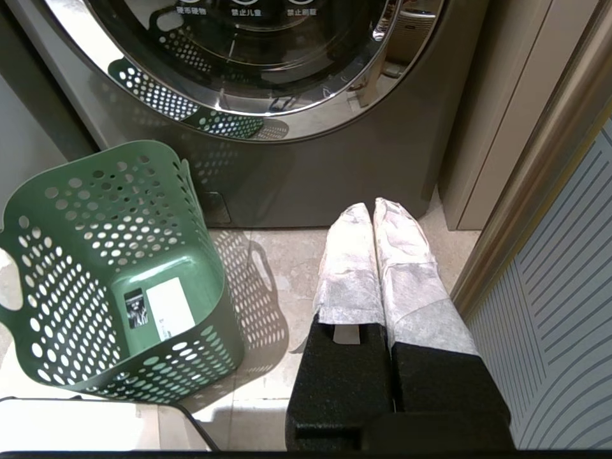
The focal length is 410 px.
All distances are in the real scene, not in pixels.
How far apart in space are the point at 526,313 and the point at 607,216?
156 millimetres

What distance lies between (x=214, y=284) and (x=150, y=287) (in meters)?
0.141

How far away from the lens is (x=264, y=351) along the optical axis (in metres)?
0.816

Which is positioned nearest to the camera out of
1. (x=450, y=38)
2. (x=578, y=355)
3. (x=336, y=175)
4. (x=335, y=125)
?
(x=578, y=355)

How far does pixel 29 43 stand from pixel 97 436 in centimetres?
59.5

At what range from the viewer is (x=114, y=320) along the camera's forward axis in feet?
2.772

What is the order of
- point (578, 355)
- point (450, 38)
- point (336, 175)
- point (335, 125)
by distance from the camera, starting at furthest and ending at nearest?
point (336, 175) > point (335, 125) > point (450, 38) > point (578, 355)

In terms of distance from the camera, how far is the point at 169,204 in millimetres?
847

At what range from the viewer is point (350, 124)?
69.2 centimetres

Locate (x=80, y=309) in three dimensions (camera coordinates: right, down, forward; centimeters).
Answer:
(-39.2, 13.9, 74.3)

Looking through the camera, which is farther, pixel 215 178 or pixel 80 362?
pixel 215 178

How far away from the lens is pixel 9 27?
652mm

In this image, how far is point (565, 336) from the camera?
1.071 feet

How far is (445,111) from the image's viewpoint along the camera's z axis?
68.6cm

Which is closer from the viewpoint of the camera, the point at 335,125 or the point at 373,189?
the point at 335,125

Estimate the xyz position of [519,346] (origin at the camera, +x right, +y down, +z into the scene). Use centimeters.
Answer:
(22.1, 12.1, 40.8)

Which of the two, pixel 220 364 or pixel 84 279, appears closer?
pixel 220 364

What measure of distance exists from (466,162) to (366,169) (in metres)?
0.198

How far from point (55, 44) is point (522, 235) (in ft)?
2.259

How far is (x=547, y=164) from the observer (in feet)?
1.040

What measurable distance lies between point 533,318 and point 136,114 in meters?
0.669

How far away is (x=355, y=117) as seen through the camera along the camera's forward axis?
679 millimetres

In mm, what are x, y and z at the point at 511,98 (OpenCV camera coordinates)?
(323, -206, 621)
